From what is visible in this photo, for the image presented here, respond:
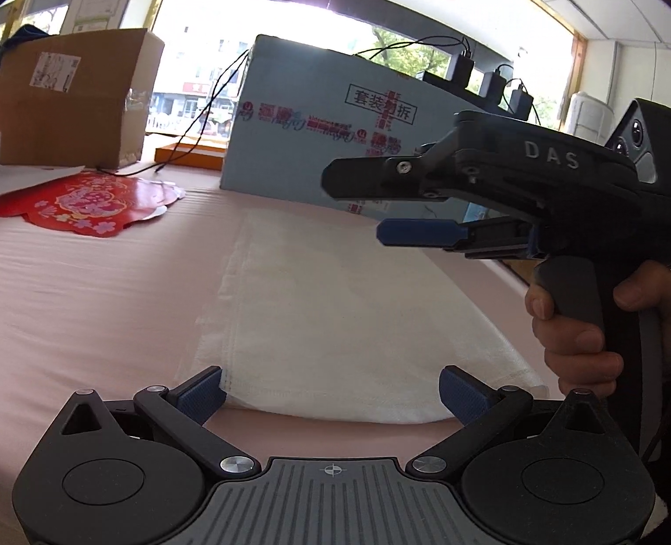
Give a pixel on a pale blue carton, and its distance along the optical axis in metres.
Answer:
(333, 131), 0.517 metres

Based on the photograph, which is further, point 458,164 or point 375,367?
point 375,367

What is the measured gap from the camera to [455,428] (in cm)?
16.6

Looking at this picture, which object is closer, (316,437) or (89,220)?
(316,437)

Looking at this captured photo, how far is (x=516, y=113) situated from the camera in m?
0.56

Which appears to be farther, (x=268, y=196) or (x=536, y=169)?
(x=268, y=196)

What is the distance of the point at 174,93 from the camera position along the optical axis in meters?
2.56

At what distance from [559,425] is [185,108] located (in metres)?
3.41

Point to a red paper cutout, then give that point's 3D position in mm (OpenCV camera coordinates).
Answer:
(87, 201), at (-302, -91, 310)

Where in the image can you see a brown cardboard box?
(74,104)

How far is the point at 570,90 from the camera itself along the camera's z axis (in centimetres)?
201.3

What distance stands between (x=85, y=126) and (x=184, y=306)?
0.54m

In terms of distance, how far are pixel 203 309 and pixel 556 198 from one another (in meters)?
0.21

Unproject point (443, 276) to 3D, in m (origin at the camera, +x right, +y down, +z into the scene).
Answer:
(0.139, 0.005, 0.408)

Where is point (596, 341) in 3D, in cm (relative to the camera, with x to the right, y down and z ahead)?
(11.1, 2.7, 10.4)

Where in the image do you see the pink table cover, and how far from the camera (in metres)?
[92, 302], 0.172 metres

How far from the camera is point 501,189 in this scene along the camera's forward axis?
0.10 metres

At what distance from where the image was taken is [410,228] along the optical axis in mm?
184

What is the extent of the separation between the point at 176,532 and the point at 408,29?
3.92 meters

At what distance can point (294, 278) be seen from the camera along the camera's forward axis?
0.29 meters

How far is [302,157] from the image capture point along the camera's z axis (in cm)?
52.5

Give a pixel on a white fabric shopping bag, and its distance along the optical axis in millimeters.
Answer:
(346, 311), 259 millimeters
